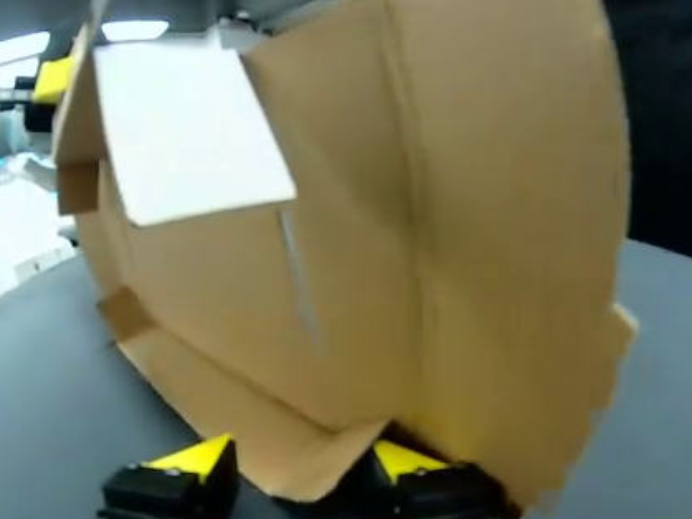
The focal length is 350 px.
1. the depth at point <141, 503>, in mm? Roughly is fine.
~54 mm
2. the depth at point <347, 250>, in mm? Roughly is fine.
~90 mm
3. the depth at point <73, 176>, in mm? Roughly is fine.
~195 mm
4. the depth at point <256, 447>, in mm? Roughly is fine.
~127 mm
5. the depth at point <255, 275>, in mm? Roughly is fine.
~124 mm
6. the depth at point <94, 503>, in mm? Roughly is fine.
~88 mm
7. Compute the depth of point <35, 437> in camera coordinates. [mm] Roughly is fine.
~117 mm
